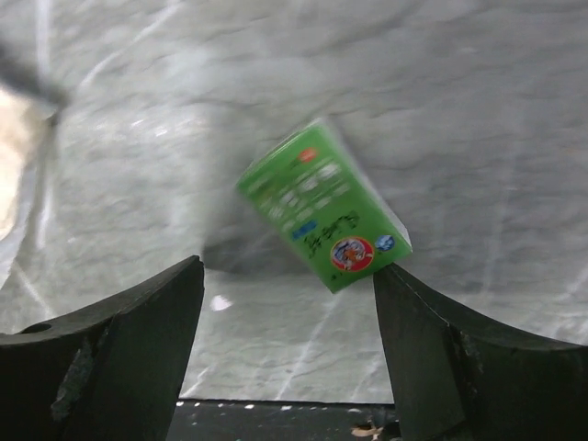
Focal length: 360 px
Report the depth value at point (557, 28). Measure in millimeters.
~103 mm
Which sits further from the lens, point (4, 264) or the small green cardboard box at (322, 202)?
point (4, 264)
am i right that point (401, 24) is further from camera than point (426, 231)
nope
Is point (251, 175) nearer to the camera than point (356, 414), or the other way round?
point (251, 175)
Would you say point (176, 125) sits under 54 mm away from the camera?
nope
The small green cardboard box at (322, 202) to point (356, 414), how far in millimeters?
~144 mm
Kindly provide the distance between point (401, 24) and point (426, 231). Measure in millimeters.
~73 mm
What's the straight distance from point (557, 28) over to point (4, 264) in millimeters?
~222 mm
